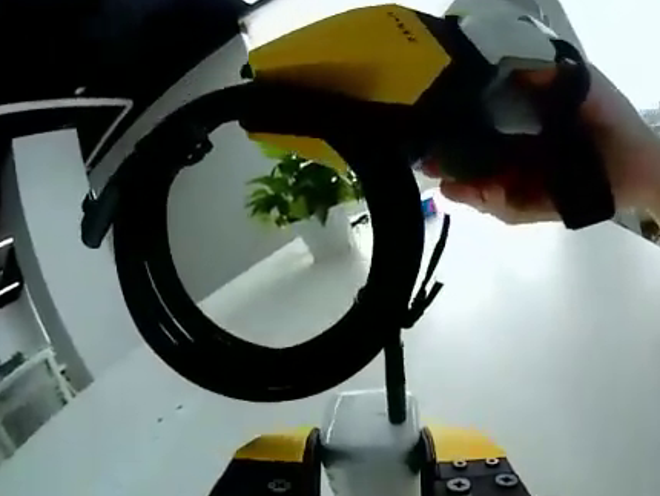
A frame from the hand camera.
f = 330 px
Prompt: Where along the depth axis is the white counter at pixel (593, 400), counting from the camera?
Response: 13.1 centimeters

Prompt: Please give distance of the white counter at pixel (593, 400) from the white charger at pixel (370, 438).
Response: 15.0 centimeters

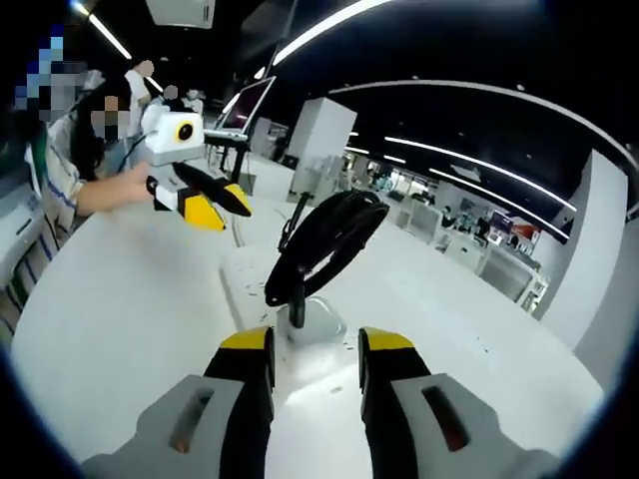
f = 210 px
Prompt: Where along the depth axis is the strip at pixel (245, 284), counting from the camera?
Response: 21.2 centimeters

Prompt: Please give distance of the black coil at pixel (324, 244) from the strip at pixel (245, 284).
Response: 15.0 centimeters

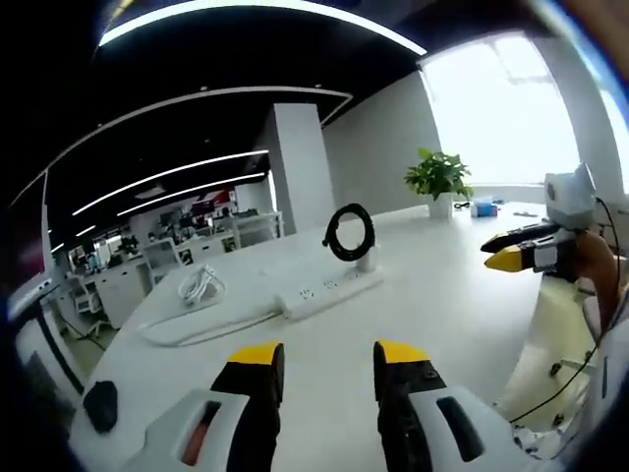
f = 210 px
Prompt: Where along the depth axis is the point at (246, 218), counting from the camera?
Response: 156.1 centimeters

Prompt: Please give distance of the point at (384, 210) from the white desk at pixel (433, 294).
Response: 291.1 centimeters

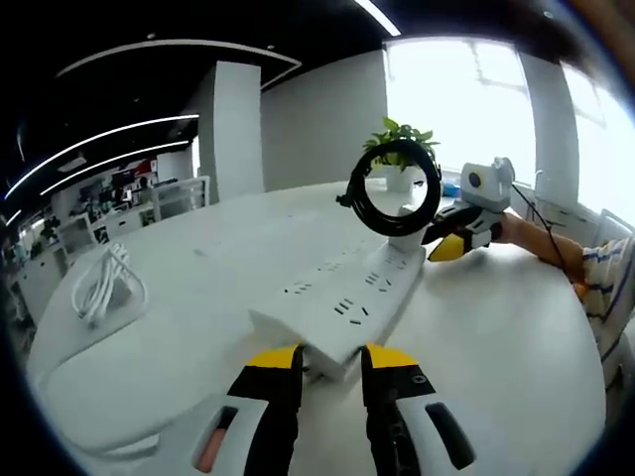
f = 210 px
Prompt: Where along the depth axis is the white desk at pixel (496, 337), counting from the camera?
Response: 13.0 centimeters

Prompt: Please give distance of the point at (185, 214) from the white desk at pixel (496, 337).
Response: 91.2 centimeters

